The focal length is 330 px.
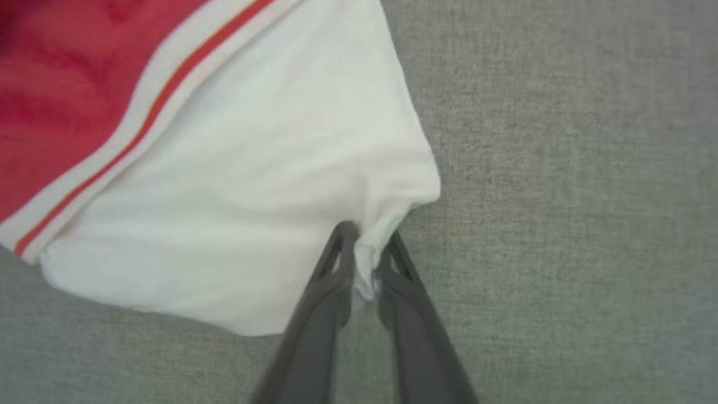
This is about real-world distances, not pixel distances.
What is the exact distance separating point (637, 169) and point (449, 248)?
0.240 feet

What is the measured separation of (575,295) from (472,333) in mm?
40

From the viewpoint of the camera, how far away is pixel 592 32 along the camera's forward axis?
0.12 m

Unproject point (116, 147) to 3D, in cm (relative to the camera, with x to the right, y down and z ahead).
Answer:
(-8.7, -2.0, 11.3)

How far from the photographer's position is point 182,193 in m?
0.12

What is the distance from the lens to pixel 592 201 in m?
0.12

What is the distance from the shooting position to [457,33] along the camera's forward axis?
0.12 metres

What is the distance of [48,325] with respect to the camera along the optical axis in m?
0.12

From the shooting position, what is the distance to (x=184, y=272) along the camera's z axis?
0.368 feet

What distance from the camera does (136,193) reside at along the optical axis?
11.6 cm

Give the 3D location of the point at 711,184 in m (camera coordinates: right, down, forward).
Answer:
(0.127, -0.006, 0.114)

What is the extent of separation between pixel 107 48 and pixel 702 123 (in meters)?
0.22

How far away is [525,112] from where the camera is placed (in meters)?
0.12

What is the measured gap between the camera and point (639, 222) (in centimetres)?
11.8

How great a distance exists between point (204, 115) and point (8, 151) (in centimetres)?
7.5

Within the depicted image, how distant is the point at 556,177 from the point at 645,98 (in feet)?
0.14

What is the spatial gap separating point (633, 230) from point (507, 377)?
0.07m

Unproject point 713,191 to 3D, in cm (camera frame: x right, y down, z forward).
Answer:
(12.8, -0.4, 11.4)
